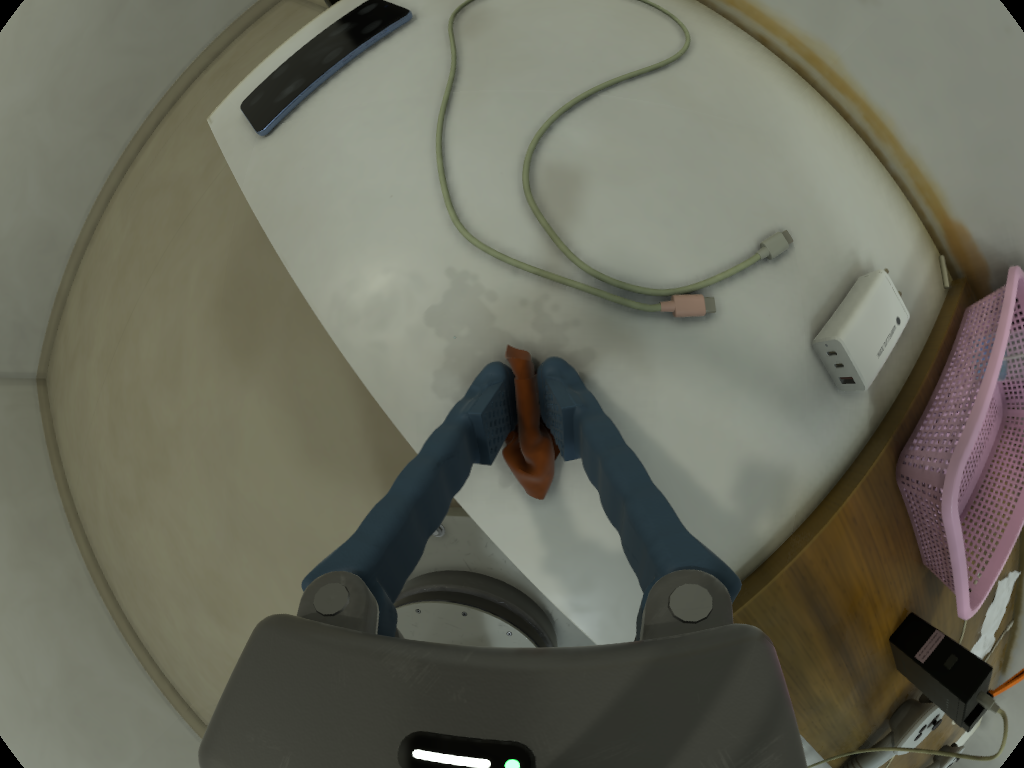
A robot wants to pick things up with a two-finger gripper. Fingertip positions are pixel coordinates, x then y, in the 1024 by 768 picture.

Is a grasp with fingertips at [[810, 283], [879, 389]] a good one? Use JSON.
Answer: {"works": true}

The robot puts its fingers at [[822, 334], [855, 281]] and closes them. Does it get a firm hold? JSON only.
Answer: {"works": false, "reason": "too_narrow"}

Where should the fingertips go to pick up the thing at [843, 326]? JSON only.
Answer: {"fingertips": [[821, 279], [881, 378]]}

